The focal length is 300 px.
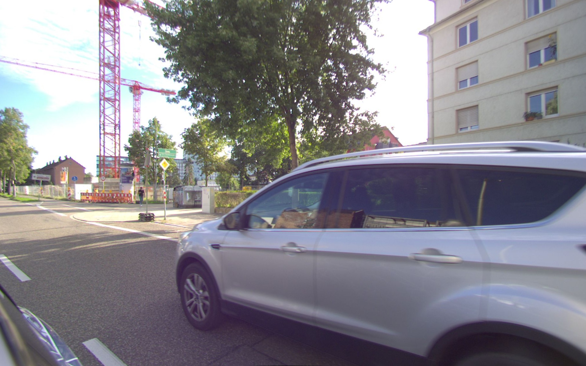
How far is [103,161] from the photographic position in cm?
3981

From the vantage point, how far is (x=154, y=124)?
34.9 m

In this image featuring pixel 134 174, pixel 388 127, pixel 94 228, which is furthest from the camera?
pixel 134 174

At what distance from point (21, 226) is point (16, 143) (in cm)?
6407

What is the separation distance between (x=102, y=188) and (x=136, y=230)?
33095 mm

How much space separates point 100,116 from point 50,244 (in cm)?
3992

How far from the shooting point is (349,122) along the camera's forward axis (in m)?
13.0

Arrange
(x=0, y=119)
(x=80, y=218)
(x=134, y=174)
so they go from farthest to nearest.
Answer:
(x=0, y=119) → (x=134, y=174) → (x=80, y=218)

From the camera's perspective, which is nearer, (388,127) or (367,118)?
(367,118)

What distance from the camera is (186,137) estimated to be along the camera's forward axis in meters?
26.6

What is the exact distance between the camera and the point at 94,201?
1300 inches

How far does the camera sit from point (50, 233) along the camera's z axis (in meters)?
9.96

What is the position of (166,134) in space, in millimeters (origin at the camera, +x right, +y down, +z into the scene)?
(-14514, -5445, 36354)

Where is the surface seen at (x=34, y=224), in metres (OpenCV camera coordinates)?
(-10.64, 1.74, 12.75)

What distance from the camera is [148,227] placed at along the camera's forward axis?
37.0 feet

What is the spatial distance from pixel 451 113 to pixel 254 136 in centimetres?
1681

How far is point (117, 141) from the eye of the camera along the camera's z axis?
41.8 meters

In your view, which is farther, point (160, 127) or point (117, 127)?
point (117, 127)

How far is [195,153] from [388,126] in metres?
18.7

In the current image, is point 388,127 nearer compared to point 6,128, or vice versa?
point 388,127

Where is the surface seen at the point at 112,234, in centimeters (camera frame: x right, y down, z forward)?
(-543, 157, 939)

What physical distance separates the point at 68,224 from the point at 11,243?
13.7 ft

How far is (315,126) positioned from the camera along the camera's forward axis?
1178 centimetres
